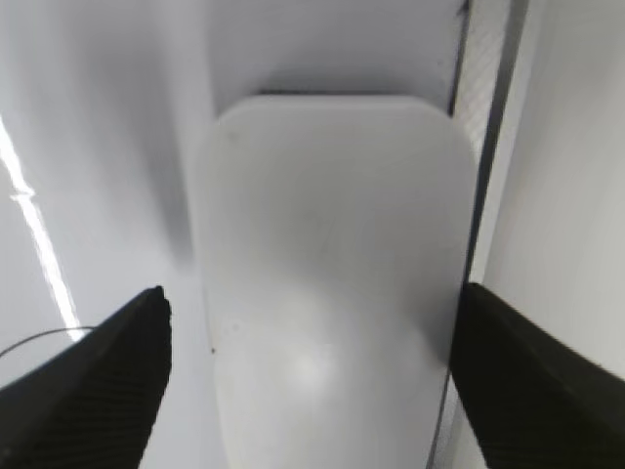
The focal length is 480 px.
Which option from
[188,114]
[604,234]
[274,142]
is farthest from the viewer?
[604,234]

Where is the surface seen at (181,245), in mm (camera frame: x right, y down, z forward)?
(-39, 9, 142)

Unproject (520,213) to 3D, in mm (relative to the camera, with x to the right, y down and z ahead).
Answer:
(64, -1, 151)

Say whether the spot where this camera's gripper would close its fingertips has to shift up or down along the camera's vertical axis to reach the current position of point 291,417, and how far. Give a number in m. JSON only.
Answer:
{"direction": "down", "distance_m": 0.030}

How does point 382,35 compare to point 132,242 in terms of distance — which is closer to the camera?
point 382,35

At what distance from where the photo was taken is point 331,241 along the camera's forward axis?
0.11 m

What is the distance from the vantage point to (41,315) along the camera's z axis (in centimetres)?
15.4

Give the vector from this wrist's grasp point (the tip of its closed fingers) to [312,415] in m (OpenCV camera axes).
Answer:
(0.001, 0.029, 0.012)

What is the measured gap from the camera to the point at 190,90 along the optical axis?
0.393 feet

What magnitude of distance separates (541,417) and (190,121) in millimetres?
101

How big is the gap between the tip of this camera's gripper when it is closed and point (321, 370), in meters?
0.01

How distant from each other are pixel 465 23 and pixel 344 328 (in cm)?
7.9

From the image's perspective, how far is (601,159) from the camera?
0.14 m

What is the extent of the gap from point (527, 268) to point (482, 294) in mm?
57

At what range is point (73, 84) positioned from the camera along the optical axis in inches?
4.68

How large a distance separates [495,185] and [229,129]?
3.17 inches

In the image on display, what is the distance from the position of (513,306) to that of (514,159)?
5.8 cm

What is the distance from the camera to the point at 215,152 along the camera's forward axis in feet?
0.33

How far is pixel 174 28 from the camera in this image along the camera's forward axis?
11.3 cm

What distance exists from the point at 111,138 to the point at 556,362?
0.11 metres

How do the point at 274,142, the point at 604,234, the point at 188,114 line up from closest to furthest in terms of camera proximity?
the point at 274,142
the point at 188,114
the point at 604,234

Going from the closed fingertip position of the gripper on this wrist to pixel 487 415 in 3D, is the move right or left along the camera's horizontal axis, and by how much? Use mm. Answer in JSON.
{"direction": "right", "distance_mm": 38}

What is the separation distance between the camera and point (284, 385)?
0.13 m

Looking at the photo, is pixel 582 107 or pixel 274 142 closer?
pixel 274 142

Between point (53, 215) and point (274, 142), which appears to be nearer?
point (274, 142)

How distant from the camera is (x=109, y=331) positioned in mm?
93

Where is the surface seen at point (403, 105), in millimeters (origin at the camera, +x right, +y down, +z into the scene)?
(18, -23, 99)
